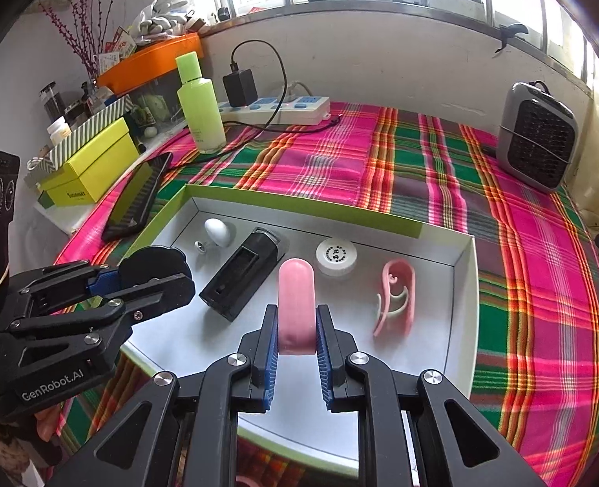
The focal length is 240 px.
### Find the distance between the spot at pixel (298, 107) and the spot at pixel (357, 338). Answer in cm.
32.8

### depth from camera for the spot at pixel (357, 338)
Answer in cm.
13.6

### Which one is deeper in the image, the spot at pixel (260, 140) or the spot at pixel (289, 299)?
spot at pixel (260, 140)

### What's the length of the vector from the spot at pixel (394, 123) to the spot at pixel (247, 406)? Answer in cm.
38.8

